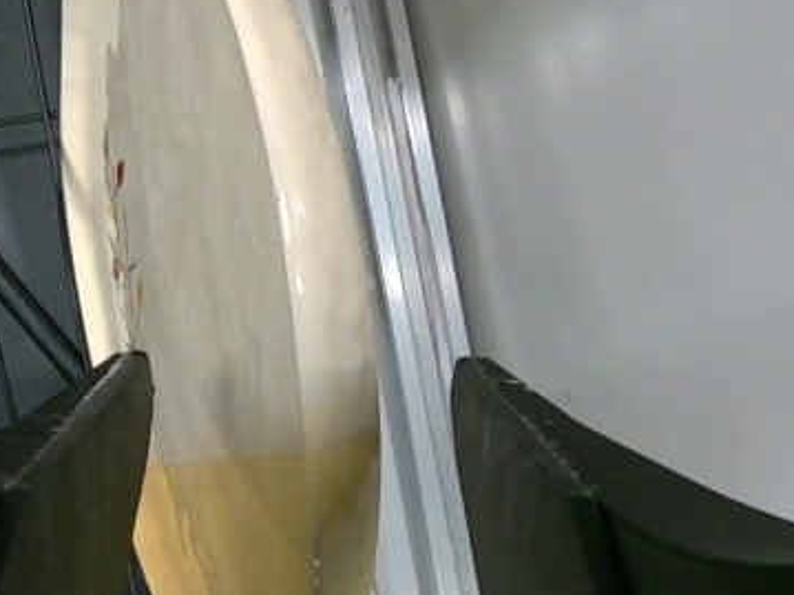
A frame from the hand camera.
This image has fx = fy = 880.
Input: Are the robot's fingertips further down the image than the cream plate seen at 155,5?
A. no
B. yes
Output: B. yes
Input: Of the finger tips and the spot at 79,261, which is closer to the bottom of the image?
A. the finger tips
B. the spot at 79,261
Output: A. the finger tips
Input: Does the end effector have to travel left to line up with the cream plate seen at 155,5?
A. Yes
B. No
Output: A. Yes
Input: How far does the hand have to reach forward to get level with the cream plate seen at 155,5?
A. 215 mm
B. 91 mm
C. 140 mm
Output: B. 91 mm
